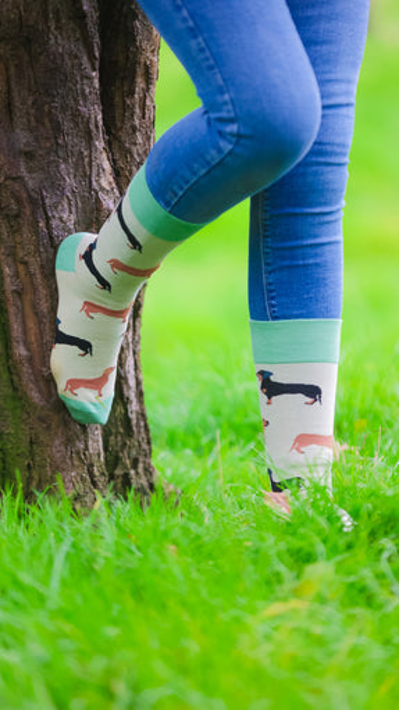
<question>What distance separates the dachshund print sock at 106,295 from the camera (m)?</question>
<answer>1.33 m</answer>
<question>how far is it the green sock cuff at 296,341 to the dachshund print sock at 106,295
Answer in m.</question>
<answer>0.23 m</answer>
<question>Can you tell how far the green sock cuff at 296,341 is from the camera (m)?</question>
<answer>1.32 m</answer>
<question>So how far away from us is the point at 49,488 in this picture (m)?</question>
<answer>1.41 m</answer>
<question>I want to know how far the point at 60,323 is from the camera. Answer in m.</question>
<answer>1.37 m</answer>
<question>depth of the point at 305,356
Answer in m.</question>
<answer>1.32 m</answer>
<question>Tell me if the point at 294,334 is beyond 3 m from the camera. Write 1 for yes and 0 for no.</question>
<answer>0</answer>
